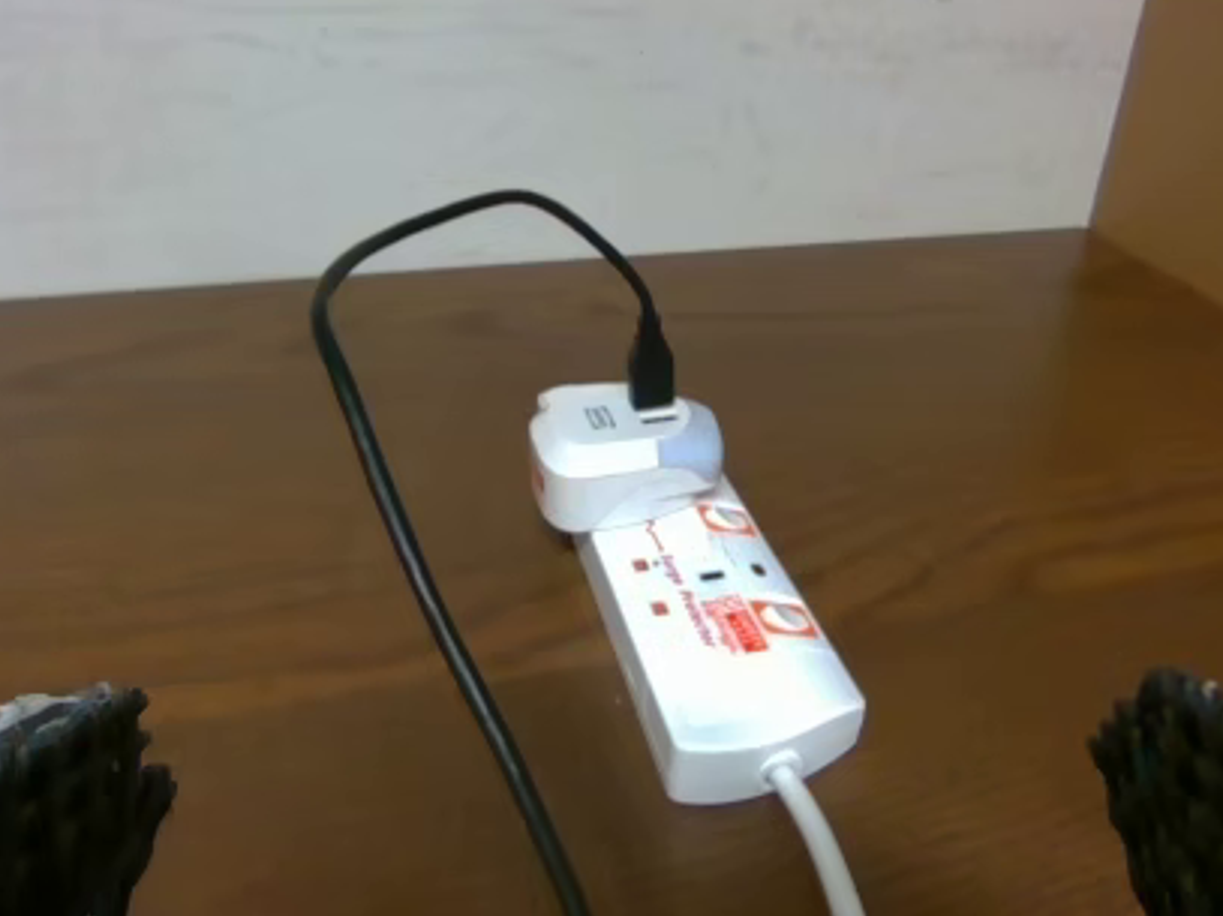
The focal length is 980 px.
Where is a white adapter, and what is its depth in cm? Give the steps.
Location: (620, 458)
Edges: (533, 458), (719, 458)
Size in pixels = 719 - 533 = 186 px
Real size ≈ 6.8 cm
Distance = focal length * real size / size in pixels = 980 * 6.8 / 186 = 35.8 cm
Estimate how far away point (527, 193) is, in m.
0.59
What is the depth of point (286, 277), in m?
0.60
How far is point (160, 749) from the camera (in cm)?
29.5
